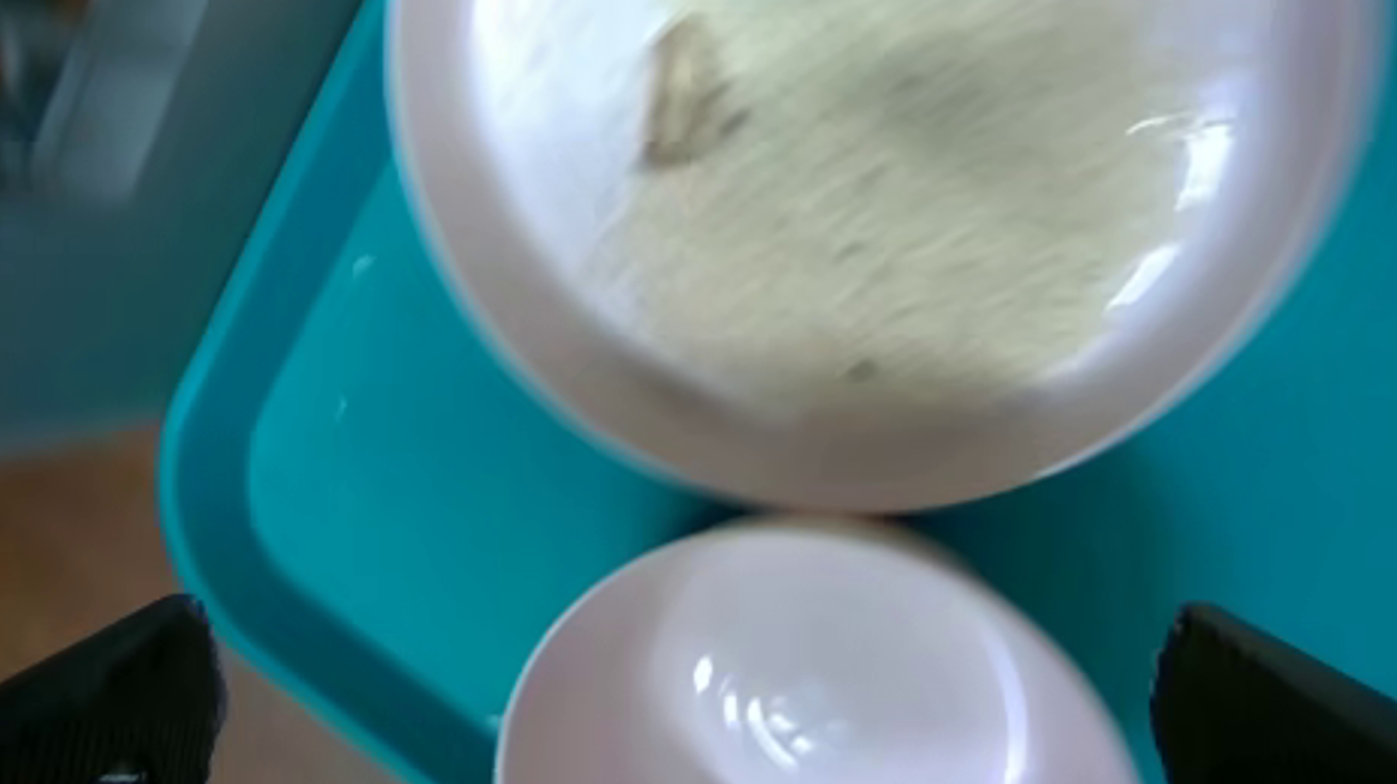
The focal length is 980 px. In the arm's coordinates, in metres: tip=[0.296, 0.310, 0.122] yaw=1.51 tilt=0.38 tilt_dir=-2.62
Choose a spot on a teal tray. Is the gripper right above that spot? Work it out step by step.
Teal tray: at (1392, 493)
Where the gripper would land: (805, 392)
Error right in the picture ≈ 0.118 m
Error up in the picture ≈ -0.016 m
Picture right, in the arm's axes = (cos(yaw), sin(yaw)) = (cos(1.51), sin(1.51)) = (0.061, 0.998)
Picture up, in the arm's axes = (-sin(yaw), cos(yaw)) = (-0.998, 0.061)
Move = error right * picture right + error up * picture up = 0.118 * (0.061, 0.998) + (-0.016) * (-0.998, 0.061) = (0.023, 0.117) m
New position = tip + move = (0.296, 0.310) + (0.023, 0.117) = (0.319, 0.427) m
Length of the move = sqrt(0.023^2 + 0.117^2) = 0.119 m
Lined up (within 0.02 m)? 0.119 >= 0.02, so no
